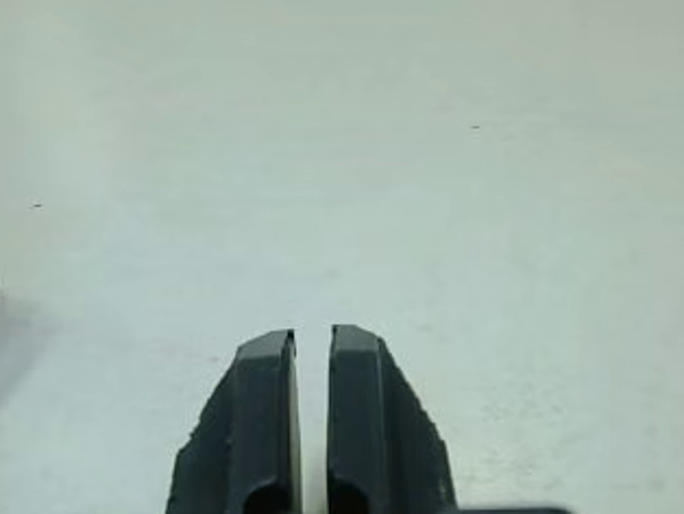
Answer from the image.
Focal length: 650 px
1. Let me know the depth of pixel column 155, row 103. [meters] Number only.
0.278
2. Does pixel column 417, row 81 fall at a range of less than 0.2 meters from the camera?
No
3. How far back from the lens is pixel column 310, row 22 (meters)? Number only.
0.374
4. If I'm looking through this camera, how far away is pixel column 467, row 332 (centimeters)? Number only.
14.8
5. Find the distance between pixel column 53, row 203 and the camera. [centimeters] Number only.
20.7
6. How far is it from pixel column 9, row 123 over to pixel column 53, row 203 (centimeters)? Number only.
8.1
